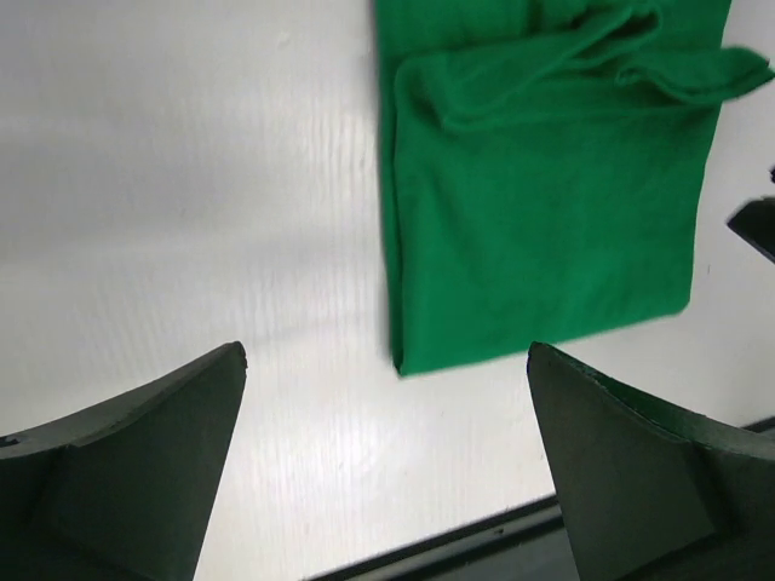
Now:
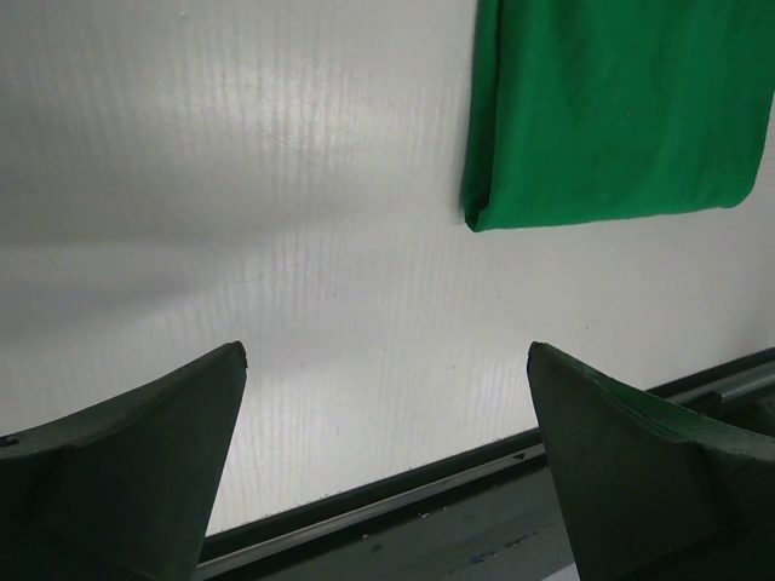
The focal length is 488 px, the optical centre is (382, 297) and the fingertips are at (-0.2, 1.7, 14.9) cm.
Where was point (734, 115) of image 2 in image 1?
[655, 243]
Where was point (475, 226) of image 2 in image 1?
[400, 371]
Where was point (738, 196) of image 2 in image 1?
[676, 305]
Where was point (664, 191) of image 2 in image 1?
[584, 320]
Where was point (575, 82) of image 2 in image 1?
[472, 259]
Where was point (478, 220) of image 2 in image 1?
[401, 368]
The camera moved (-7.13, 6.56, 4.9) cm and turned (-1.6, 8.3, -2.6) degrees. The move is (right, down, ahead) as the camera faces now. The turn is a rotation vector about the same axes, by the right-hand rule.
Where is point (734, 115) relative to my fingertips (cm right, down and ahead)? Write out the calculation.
In image 1: (655, 243)
Lens distortion: small
Corrected for the turn = (655, 243) rotated by (1.6, -8.3, 2.6) degrees = (572, 243)
Disparity in x = 572 - 734 = -162 px
Pixels from centre = 572 - 382 = 190 px
Depth = (focal length · move right - pixels from centre · move ahead) / disparity = (488 · (-7.13) - 190 · 4.9) / (-162) = (-3479.44 - 931) / (-162) = -4410.44 / (-162) = 27.2 cm
Right of the camera ≈ 20.0 cm
Down from the camera ≈ -10.3 cm
From the fingertips = (right, down, depth) - fingertips = (20.0, -10.3, 27.2) - (-0.2, 1.7, 14.9) = (20.2, -12.0, 12.3) cm
Between the fingers? no
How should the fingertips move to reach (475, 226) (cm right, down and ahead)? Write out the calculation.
In image 1: (400, 371)
Lens distortion: small
Corrected for the turn = (400, 371) rotated by (1.6, -8.3, 2.6) degrees = (326, 357)
Disparity in x = 326 - 475 = -149 px
Pixels from centre = 326 - 382 = -56 px
Depth = (focal length · move right - pixels from centre · move ahead) / disparity = (488 · (-7.13) - (-56) · 4.9) / (-149) = (-3479.44 - (-274.4)) / (-149) = -3205.04 / (-149) = 21.5 cm
Right of the camera = (x - centre x) · depth / focal length = (475 - 382) · 21.5 / 488 = 4.1 cm
Down from the camera = (y - centre y) · depth / focal length = (226 - 297) · 21.5 / 488 = -3.1 cm
From the fingertips = (right, down, depth) - fingertips = (4.1, -3.1, 21.5) - (-0.2, 1.7, 14.9) = (4.3, -4.8, 6.6) cm
Between the fingers? no
